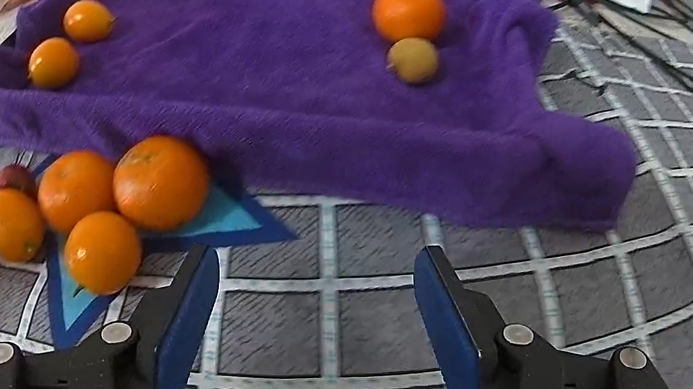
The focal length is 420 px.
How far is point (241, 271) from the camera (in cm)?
15.3
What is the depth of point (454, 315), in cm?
7.4
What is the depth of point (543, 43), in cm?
19.5
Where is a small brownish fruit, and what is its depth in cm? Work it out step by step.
Location: (413, 60)
Edges: (397, 42), (431, 78)
Size in pixels = √((431 - 397)² + (78 - 42)²) = 50 px
Physical size ≈ 2.6 cm
Depth = focal length × physical size / size in pixels = 420 × 2.6 / 50 = 21.8 cm
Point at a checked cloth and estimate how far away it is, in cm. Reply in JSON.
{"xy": [361, 362], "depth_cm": 12.6}
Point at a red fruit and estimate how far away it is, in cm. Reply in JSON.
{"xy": [15, 179], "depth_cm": 16.5}
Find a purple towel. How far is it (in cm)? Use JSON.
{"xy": [274, 87], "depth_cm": 21.7}
